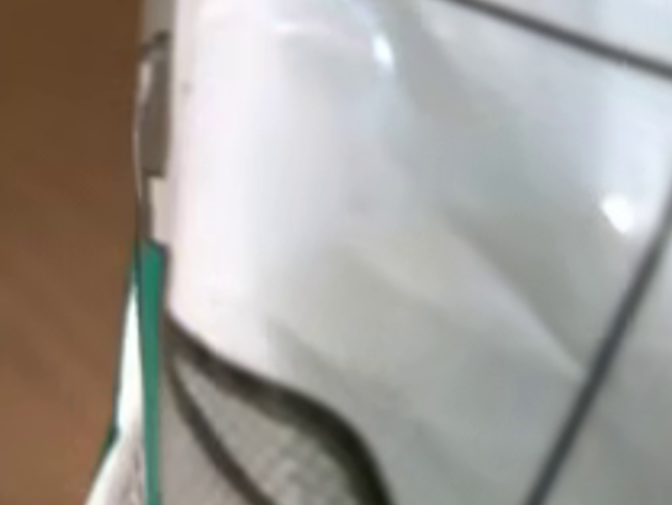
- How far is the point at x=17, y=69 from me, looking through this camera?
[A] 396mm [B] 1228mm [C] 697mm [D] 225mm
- D
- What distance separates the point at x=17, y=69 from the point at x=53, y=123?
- 20mm
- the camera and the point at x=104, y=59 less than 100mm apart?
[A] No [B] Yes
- A
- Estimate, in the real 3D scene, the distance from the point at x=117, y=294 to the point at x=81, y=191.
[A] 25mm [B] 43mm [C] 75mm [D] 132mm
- A
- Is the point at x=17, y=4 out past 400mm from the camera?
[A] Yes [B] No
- B
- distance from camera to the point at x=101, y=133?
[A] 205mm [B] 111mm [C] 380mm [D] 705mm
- A
